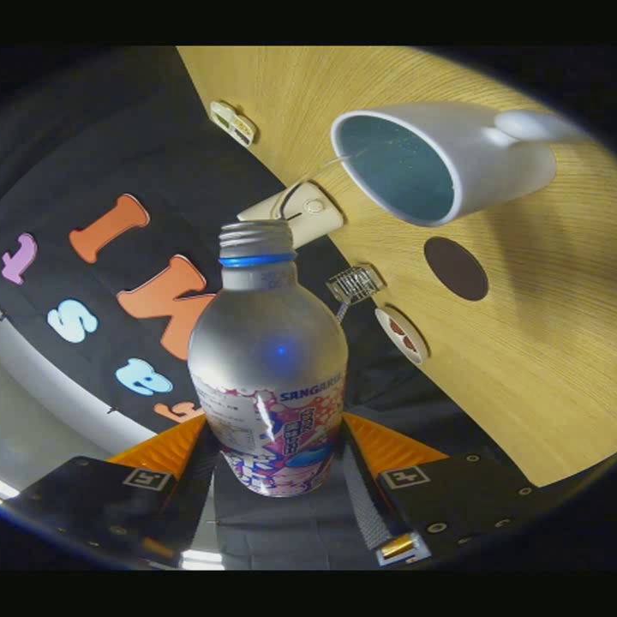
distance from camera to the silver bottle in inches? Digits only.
3.5

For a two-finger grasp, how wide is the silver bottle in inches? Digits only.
2.3

